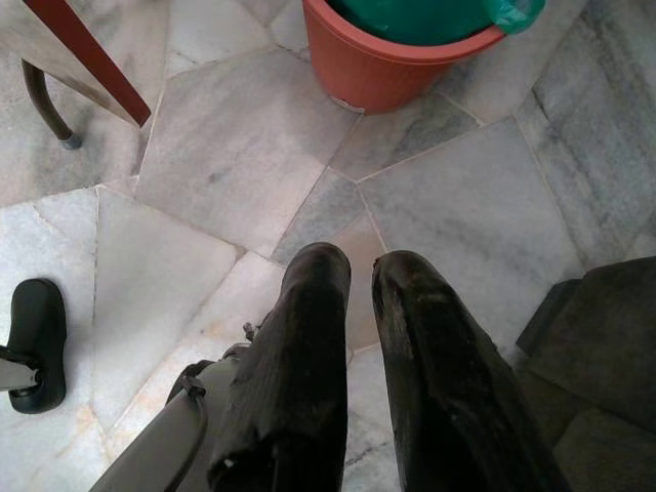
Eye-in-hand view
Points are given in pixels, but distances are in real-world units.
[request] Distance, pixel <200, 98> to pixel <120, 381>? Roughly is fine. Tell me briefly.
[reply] Just about 18 inches.
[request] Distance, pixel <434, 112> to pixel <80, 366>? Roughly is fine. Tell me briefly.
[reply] Just about 26 inches.
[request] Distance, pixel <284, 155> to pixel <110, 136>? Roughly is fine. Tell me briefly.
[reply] Just about 10 inches.
